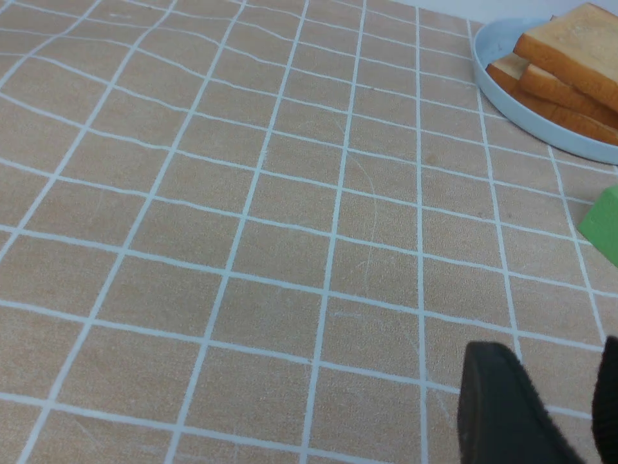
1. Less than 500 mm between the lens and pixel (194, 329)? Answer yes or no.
Yes.
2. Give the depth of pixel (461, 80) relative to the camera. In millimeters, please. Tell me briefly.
It's roughly 446 mm from the lens.
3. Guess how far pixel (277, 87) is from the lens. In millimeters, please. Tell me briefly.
Depth: 387 mm.
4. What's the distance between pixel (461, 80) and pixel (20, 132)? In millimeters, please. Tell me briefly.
Roughly 308 mm in a straight line.
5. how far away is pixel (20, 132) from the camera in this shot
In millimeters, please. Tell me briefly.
Pixel (20, 132) sits about 301 mm away.
